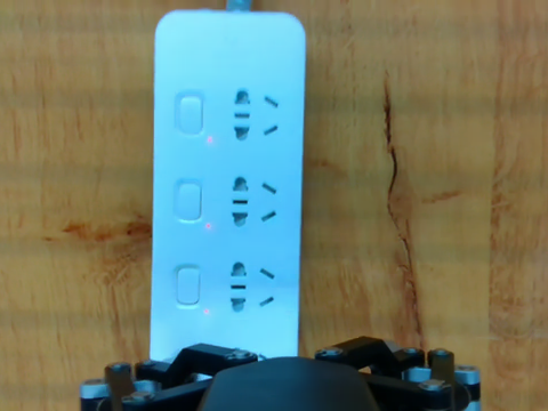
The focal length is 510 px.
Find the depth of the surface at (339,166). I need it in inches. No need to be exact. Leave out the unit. 11
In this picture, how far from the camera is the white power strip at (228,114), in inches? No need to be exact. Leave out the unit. 10
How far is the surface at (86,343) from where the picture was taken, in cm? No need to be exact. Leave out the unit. 29
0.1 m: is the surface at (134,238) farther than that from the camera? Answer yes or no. yes
